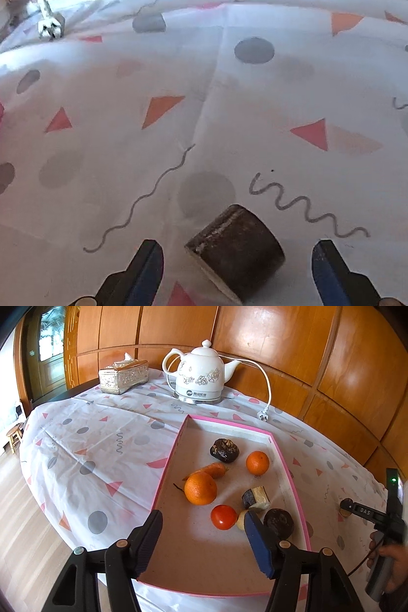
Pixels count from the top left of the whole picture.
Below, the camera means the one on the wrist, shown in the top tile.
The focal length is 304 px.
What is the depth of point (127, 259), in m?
0.142
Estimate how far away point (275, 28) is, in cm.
22.4
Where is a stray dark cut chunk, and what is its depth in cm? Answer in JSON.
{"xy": [235, 251], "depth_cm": 11.3}
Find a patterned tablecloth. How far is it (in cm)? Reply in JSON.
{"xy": [341, 96], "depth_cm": 19.5}
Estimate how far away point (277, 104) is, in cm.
19.5
